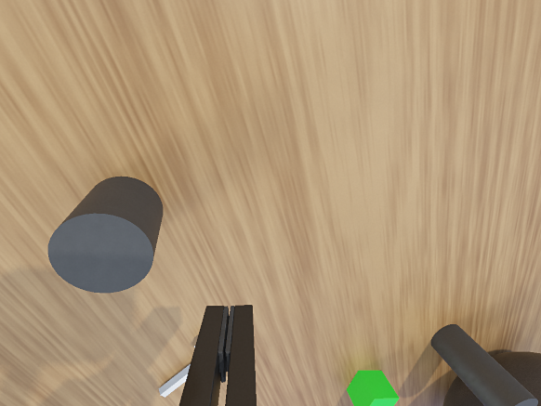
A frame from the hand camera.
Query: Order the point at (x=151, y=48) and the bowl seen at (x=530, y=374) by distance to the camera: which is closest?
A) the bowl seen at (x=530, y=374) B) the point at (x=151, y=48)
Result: B
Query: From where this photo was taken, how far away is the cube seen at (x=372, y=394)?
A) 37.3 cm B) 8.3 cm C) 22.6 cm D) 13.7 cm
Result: C
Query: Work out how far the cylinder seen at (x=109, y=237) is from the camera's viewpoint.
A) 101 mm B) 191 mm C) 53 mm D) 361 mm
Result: A
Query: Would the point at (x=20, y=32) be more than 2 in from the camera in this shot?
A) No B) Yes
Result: B
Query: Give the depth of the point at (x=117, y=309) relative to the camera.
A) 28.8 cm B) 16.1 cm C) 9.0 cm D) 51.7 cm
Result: B
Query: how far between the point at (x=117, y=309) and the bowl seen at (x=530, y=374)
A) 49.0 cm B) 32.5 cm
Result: B
